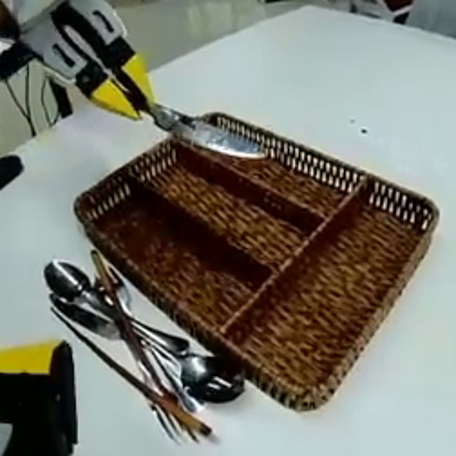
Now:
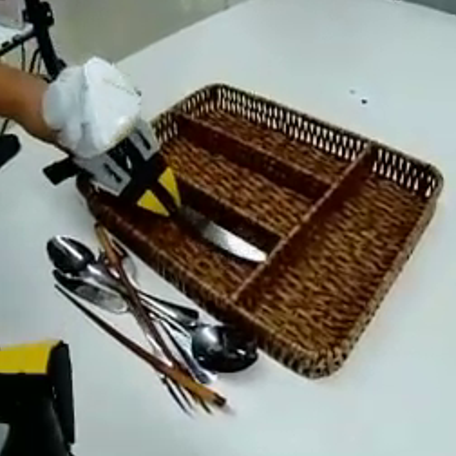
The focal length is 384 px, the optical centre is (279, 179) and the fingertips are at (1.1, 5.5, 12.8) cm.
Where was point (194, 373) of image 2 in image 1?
[183, 402]
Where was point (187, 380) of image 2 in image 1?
[175, 409]
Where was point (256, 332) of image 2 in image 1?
[243, 365]
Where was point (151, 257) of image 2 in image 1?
[144, 286]
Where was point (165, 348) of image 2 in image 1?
[155, 376]
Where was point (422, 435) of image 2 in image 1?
out of view
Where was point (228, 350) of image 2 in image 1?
[215, 381]
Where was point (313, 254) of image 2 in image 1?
[306, 287]
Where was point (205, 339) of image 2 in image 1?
[194, 369]
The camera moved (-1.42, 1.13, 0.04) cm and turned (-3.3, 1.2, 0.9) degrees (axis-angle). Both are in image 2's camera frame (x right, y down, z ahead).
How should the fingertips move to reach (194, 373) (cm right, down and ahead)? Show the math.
Same point in image 1: (183, 402)
Lens distortion: too large to triangulate
Depth by eye ≈ 29.2 cm
Right of the camera ≈ -7.3 cm
Down from the camera ≈ 16.6 cm
From the fingertips = (right, down, depth) - fingertips = (-7.3, 16.6, 29.2) - (1.1, 5.5, 12.8) = (-8.4, 11.1, 16.4) cm
Is that point where the fingertips would close? no
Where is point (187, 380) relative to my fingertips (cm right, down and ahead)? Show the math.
Same point in image 1: (175, 409)
Lens distortion: too large to triangulate
Depth by eye ≈ 27.8 cm
Right of the camera ≈ -7.6 cm
Down from the camera ≈ 16.6 cm
From the fingertips = (right, down, depth) - fingertips = (-7.6, 16.6, 27.8) - (1.1, 5.5, 12.8) = (-8.7, 11.1, 15.0) cm
Is that point where the fingertips would close? no
